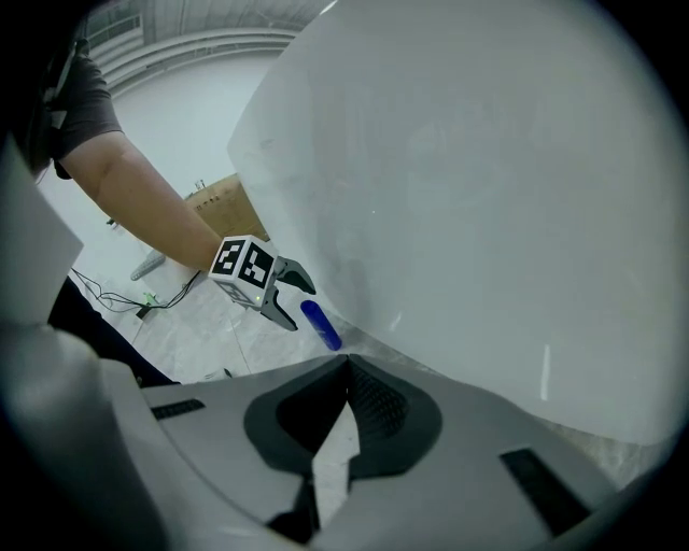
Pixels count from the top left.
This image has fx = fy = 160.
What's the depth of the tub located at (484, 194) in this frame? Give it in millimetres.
109 millimeters.
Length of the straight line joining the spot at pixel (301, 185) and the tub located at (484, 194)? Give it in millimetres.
268 millimeters.
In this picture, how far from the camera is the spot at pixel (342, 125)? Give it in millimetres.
151 millimeters.
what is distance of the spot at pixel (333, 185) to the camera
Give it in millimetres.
220 millimeters.
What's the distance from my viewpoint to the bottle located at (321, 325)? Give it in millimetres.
380 millimeters.
